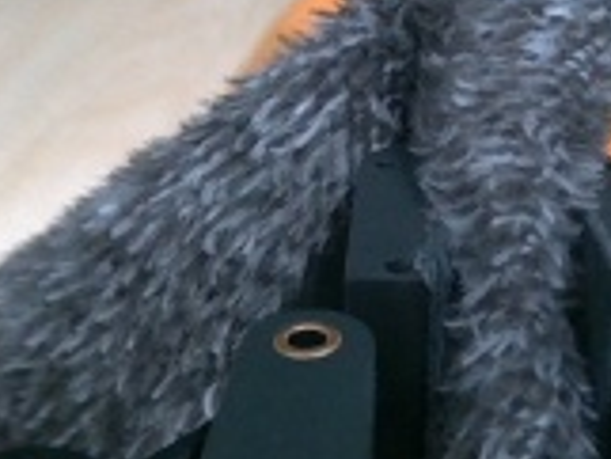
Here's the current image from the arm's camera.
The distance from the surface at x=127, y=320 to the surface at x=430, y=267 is 3.5 cm.
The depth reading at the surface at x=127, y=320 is 9.6 cm.
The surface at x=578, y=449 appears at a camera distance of 7.5 cm.
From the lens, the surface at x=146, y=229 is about 9.8 cm away.
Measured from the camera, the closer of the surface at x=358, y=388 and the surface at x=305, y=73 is the surface at x=358, y=388.
